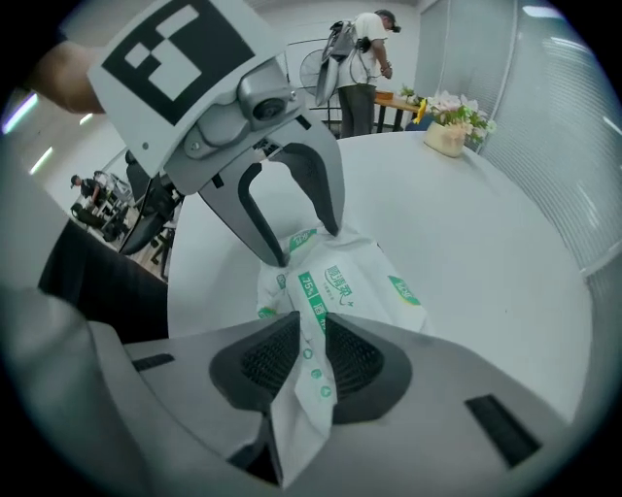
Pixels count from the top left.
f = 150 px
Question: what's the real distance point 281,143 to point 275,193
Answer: 17.2 cm

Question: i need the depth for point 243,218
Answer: 11.0 cm

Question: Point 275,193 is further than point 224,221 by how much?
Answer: 15.6 cm

